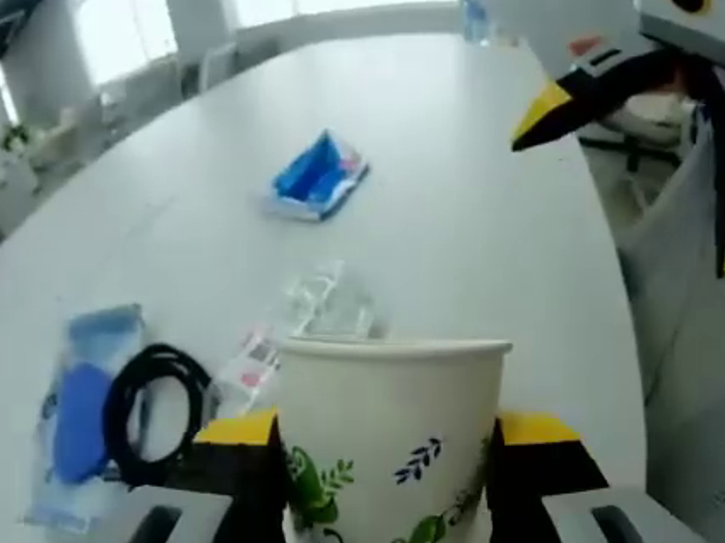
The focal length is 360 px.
How far off is pixel column 182, row 393 from whoever took this picture, in m? Roughly is fine. Return JSON.
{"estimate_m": 0.2}
Taking pixel column 619, row 171 as the reference, how far behind it is pixel column 180, row 98 in depth, in m? Roughly is fine. Return JSON.
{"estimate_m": 0.5}
Find the distance between pixel column 255, row 286 and the camera. Answer in m. Roughly is fine. Return JSON.
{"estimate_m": 0.3}
camera to pixel column 259, row 55 distance pls
Answer in m. Roughly is fine. Return JSON.
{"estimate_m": 2.3}
Give me the range from the camera to pixel column 105, row 57. Answer in m. Roughly is fine. Return JSON.
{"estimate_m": 2.7}
Distance of pixel column 305, row 64 from the lens, in m? Roughly is fine. Return JSON.
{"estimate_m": 1.2}
